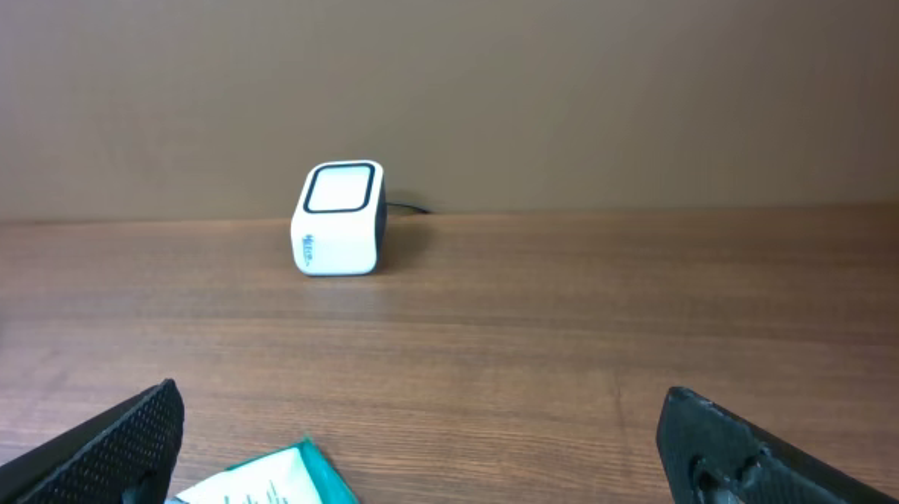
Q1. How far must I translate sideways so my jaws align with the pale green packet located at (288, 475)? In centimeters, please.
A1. left: 7.8

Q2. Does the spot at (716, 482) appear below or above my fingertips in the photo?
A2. below

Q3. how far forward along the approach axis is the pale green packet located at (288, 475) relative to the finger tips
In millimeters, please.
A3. 131

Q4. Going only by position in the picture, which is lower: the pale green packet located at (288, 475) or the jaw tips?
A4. the pale green packet located at (288, 475)

